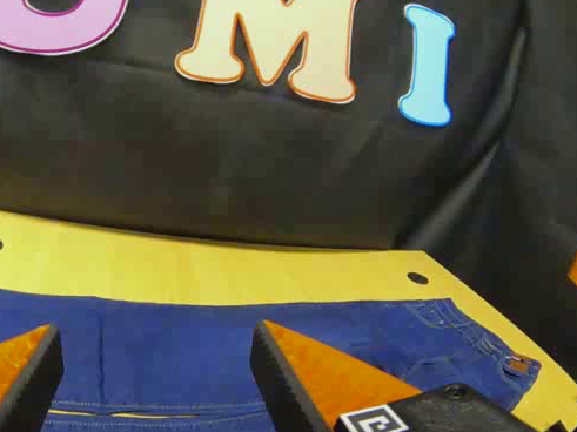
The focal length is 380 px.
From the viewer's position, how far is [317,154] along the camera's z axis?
0.702 meters

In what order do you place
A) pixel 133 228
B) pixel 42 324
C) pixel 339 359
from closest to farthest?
1. pixel 339 359
2. pixel 42 324
3. pixel 133 228

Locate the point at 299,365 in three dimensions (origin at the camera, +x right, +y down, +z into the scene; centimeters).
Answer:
(0.7, 5.7, 12.0)

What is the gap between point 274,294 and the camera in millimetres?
588

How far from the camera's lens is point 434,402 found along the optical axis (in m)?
0.087

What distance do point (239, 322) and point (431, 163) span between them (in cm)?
59.8

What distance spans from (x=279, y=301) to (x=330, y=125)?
36.8 cm

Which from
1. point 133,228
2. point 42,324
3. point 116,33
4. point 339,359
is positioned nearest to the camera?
point 339,359

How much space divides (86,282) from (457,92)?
0.848 m

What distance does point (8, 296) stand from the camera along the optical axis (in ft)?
1.176

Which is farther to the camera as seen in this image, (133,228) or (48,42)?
(133,228)

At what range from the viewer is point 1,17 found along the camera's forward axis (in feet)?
1.227

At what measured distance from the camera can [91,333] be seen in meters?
0.360

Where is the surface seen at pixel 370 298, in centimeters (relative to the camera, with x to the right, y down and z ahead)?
(15.4, 16.6, 65.3)

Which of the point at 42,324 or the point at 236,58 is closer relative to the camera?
the point at 42,324

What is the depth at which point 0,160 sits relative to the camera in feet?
1.640

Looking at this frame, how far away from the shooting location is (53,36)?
0.429 metres

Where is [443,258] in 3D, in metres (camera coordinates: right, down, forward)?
(0.428, 0.136, 0.954)

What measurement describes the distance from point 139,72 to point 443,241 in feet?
2.751

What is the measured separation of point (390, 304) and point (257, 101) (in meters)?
0.458

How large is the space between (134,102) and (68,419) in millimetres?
525

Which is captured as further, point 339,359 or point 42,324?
point 42,324

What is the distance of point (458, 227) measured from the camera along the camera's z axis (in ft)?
3.068
